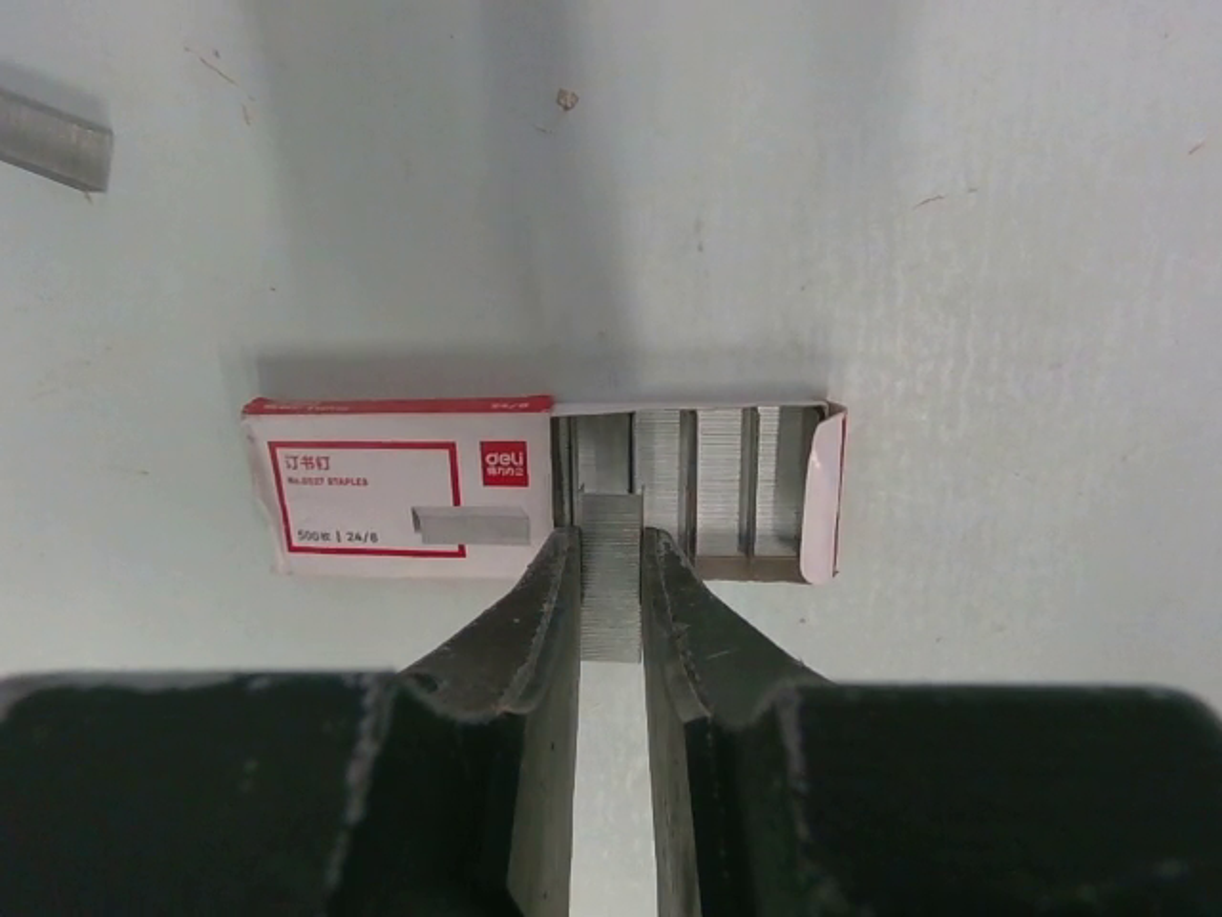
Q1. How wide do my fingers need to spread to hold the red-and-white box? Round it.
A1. Around 4 cm.

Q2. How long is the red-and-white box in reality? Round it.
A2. Around 6 cm.

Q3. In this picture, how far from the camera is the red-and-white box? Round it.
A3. Around 16 cm.

